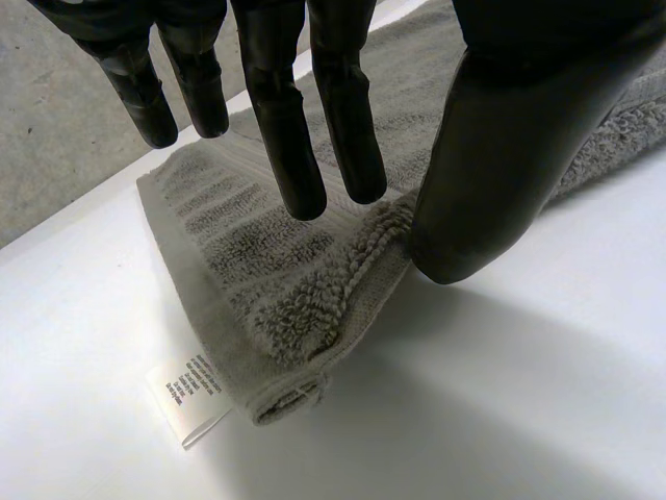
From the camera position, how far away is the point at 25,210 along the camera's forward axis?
54.0cm

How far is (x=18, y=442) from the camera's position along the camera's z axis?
0.163 meters

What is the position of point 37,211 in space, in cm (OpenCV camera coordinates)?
(-40.2, -5.6, 54.9)

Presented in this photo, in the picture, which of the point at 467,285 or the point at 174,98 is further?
the point at 174,98

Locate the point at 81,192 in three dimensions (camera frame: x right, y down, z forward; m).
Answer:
(-0.357, -0.087, 0.574)

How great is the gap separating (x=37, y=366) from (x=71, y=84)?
487 millimetres

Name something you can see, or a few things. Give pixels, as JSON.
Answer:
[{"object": "white label", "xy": [193, 391]}]

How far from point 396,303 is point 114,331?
0.141m

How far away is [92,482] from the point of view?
5.33 inches

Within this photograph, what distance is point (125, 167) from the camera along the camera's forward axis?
0.601 metres

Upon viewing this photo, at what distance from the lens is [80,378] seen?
0.180m

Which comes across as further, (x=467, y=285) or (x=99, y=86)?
(x=99, y=86)

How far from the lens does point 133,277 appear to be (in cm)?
23.8

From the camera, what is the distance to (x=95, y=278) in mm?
258

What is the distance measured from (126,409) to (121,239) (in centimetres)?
17.6

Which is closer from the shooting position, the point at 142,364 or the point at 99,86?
the point at 142,364

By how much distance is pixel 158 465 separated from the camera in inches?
5.20

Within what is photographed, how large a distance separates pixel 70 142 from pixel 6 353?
431 millimetres
